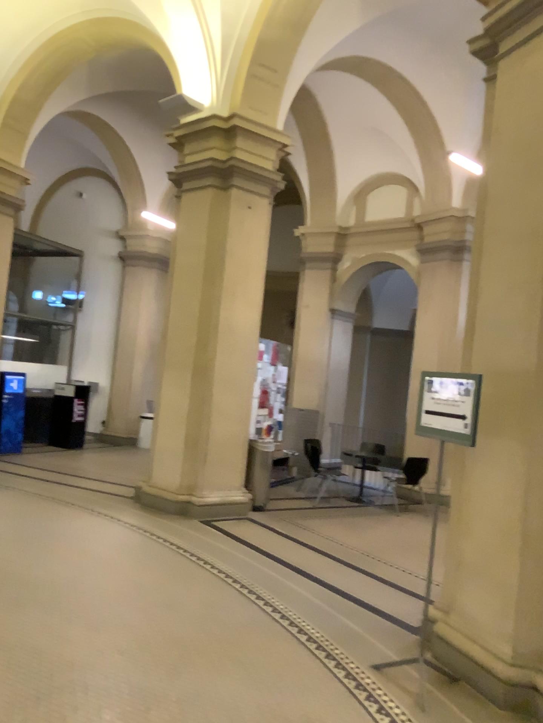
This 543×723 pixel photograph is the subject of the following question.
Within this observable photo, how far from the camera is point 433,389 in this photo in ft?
11.5

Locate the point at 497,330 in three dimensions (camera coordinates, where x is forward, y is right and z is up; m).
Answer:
(3.76, 1.41, 0.18)

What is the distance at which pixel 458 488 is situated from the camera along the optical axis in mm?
4074

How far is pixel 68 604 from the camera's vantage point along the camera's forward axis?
401 centimetres

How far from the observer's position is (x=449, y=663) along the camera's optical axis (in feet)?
11.8

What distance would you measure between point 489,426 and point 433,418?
511 mm

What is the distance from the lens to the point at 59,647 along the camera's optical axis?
342 cm

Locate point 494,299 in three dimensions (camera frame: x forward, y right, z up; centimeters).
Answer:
(380, 141, 38)

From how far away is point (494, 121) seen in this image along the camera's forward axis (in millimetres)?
3838

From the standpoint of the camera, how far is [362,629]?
13.4ft

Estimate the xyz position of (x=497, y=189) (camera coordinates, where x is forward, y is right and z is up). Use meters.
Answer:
(3.82, 1.43, 1.08)

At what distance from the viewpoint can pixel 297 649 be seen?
3713 millimetres

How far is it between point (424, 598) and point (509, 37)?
404 centimetres

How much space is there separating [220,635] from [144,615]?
0.55 metres

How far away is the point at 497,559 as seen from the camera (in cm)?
350
